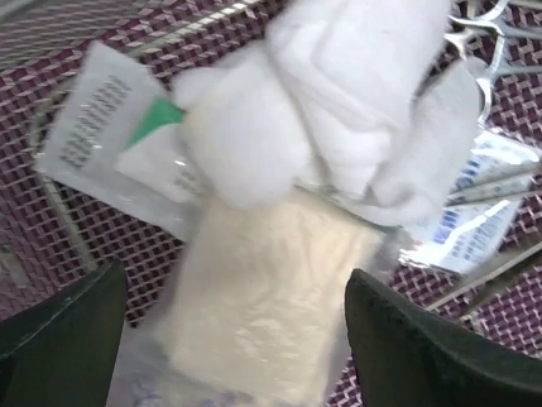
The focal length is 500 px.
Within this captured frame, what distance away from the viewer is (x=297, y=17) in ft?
0.585

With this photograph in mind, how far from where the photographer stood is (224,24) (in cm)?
20.4

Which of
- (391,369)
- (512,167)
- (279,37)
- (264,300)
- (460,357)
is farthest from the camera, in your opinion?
(512,167)

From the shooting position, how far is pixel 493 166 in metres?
0.224

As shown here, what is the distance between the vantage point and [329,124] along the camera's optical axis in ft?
0.615

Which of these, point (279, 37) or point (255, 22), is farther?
point (255, 22)

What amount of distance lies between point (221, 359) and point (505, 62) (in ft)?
0.562

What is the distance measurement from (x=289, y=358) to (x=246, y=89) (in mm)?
113

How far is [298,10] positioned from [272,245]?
8.8 cm

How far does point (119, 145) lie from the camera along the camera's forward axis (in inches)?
7.99

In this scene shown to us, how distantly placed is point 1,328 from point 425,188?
16.4 centimetres

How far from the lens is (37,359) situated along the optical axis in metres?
0.082

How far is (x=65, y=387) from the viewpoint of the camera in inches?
3.73

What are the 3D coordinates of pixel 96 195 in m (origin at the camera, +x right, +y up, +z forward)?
(-0.074, 0.003, 0.205)

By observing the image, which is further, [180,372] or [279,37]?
[180,372]

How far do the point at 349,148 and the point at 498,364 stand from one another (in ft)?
0.396

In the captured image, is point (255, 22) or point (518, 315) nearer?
point (255, 22)

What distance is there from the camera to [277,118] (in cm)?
19.2

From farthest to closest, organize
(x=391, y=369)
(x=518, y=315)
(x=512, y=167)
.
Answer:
(x=518, y=315) → (x=512, y=167) → (x=391, y=369)

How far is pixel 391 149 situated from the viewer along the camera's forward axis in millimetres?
195

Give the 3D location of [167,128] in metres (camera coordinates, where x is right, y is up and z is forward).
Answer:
(-0.043, 0.031, 0.202)

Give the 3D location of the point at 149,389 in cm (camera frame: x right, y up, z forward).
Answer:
(-5.2, -8.0, 20.8)

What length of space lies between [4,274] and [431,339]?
15.1 centimetres
